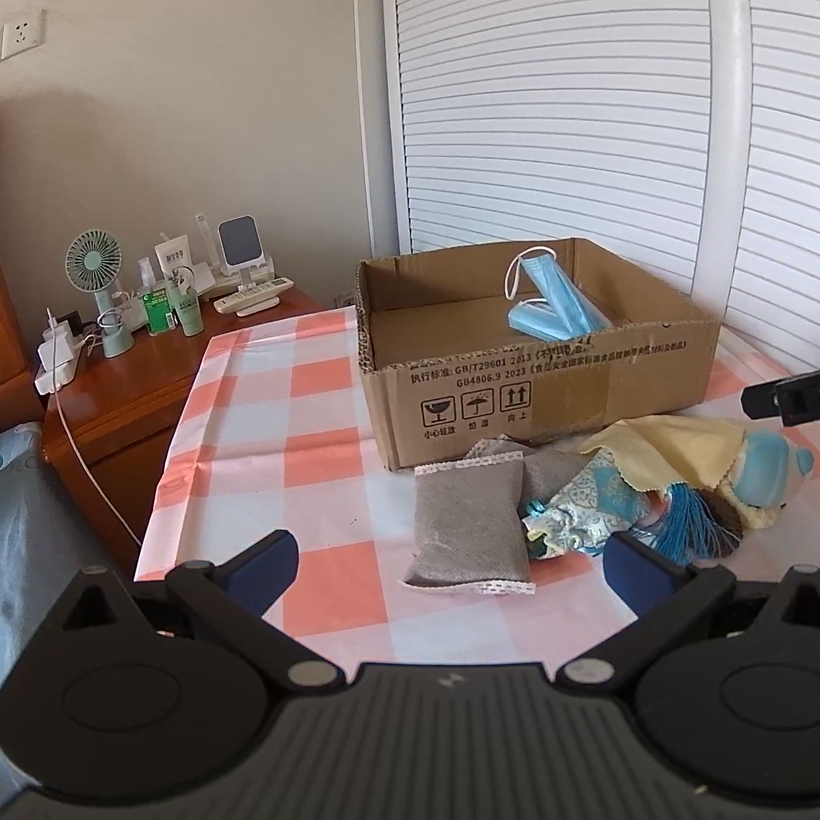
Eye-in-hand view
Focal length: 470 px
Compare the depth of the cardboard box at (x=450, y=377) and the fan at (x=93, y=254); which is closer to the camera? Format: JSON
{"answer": "cardboard box"}
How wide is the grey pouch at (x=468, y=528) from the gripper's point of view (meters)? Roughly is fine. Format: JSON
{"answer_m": 0.05}
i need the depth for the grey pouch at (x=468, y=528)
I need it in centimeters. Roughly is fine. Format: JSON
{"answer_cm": 23}
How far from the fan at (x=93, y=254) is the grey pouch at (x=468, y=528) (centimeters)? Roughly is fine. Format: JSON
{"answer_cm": 69}
